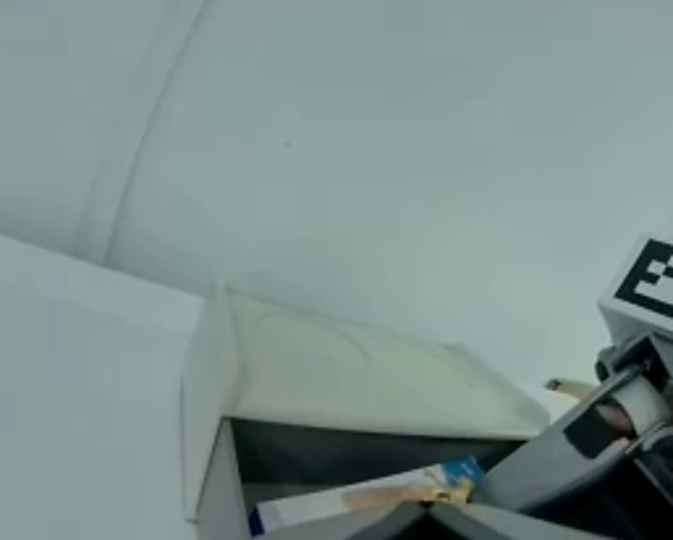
* **lens-to-point column 587, row 287 distance:** 0.889 m
* **lens-to-point column 273, row 284 distance:** 0.599 m
* **straight-line distance point column 655, row 260 to point column 587, row 287:** 0.861 m
* **farther from lens, point column 472, row 423 or point column 260, row 85:** point column 260, row 85
